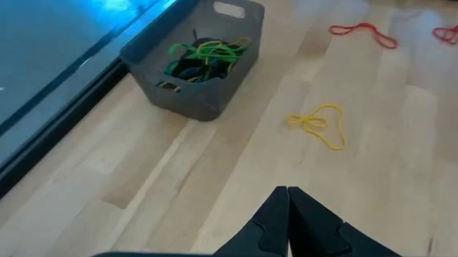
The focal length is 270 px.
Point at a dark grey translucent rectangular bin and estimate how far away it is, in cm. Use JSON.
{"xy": [191, 16], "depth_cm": 45.4}
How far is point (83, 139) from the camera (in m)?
0.367
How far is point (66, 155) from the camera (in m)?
0.353
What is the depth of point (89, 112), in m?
0.394
